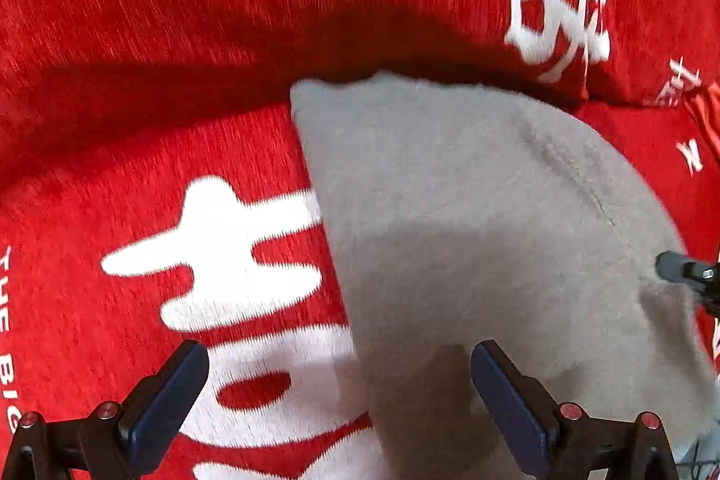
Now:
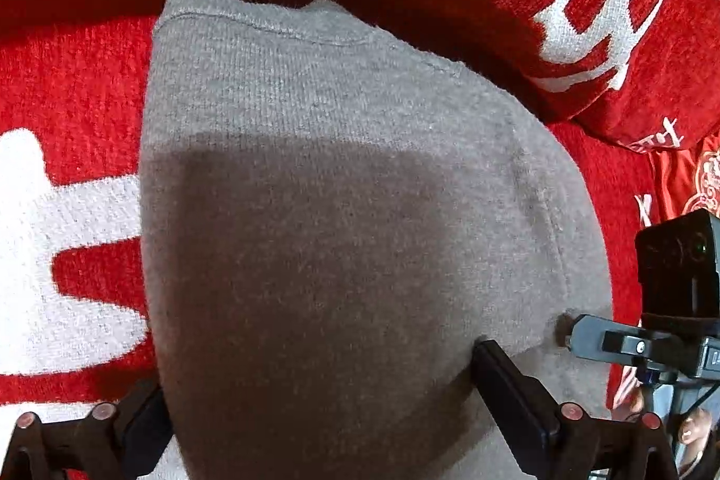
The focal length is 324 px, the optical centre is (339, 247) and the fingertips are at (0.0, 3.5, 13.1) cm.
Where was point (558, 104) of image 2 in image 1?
[566, 89]
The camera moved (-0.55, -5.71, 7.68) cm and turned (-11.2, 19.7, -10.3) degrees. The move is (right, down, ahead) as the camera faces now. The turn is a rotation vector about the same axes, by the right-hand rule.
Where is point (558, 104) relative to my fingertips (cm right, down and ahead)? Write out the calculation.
Same point in image 1: (566, 89)
Lens distortion: too large to triangulate
Depth by eye ≈ 17.6 cm
Right of the camera ≈ 15.8 cm
Down from the camera ≈ -10.3 cm
Offset = (right, down, depth) − fingertips = (15.8, -10.3, 17.6) − (0.0, 3.5, 13.1) = (15.8, -13.8, 4.5) cm
Would closing now pinch that exact spot? no
